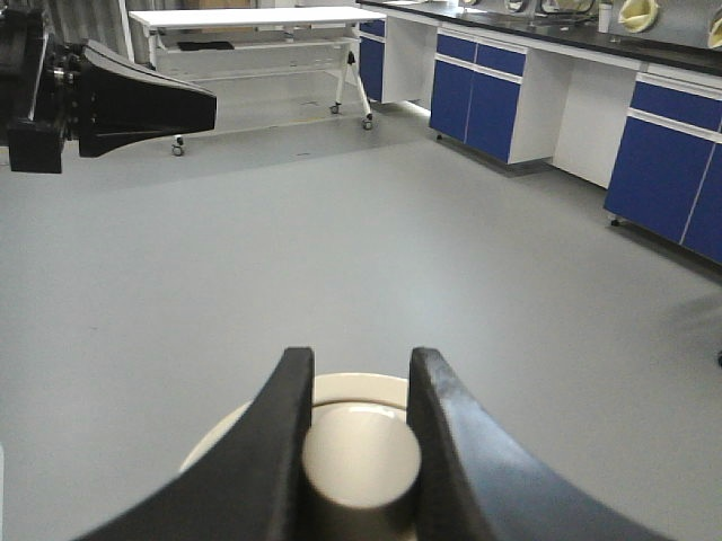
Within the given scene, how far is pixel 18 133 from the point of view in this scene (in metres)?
0.251

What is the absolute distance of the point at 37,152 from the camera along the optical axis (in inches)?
10.05

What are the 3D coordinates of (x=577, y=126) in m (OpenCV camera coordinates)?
(1.168, -0.673, 3.033)

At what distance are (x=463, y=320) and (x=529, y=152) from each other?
5.118ft

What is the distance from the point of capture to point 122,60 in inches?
12.10

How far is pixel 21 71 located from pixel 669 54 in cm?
249.7

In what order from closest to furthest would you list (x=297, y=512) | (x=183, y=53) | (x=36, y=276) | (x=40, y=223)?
(x=297, y=512), (x=36, y=276), (x=40, y=223), (x=183, y=53)

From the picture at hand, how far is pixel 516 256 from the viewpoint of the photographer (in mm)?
2342

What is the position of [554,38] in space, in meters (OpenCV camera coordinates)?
(0.907, -0.994, 2.632)

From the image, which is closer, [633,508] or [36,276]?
[633,508]

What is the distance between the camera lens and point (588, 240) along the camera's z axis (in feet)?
8.135

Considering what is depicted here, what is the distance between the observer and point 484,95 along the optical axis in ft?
10.339

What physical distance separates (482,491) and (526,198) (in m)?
2.955

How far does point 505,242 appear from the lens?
8.019 ft

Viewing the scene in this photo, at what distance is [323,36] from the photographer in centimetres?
373.9

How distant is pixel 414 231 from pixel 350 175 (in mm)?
760

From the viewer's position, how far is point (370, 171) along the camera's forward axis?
319.6 cm

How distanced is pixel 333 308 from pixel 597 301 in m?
0.956

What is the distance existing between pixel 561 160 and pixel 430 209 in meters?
0.953

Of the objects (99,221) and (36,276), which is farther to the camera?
(99,221)

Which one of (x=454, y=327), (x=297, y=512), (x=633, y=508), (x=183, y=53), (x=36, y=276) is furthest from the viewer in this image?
(x=183, y=53)

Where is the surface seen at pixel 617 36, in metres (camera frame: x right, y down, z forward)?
(1.174, -0.981, 2.574)

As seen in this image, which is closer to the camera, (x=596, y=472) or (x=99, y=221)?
(x=596, y=472)
